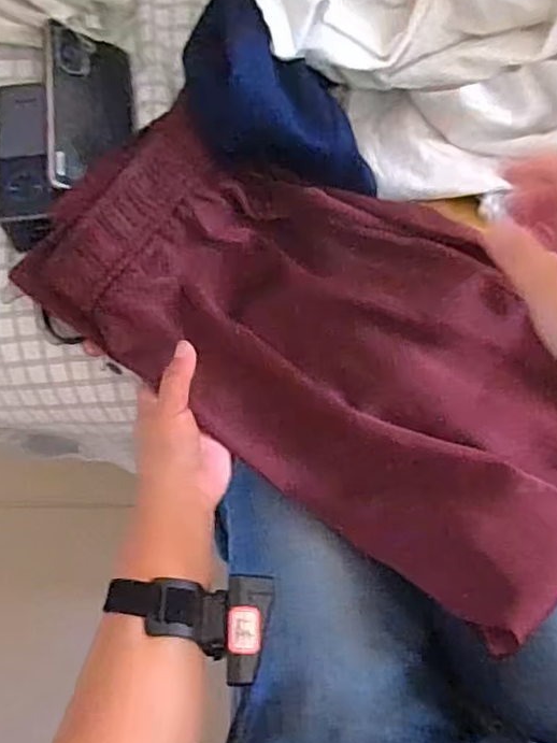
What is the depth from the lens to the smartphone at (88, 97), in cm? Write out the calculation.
Opposite edges: (55, 22), (60, 191)
Real size across the line of sight ≈ 14.0 cm
Size in pixels = √((60 − 55)² + (191 − 22)²) = 169 px
Focal length ≈ 660 px
Depth = focal length × real size / size in pixels = 660 × 14.0 / 169 = 54.7 cm
